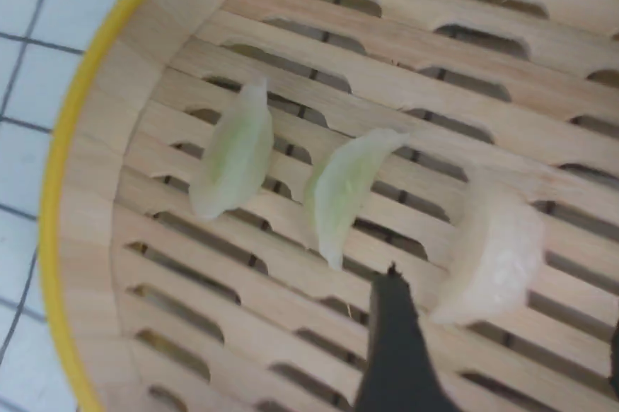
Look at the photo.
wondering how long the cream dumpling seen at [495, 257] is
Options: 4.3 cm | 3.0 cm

4.3 cm

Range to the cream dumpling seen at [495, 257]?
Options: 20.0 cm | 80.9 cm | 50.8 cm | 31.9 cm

20.0 cm

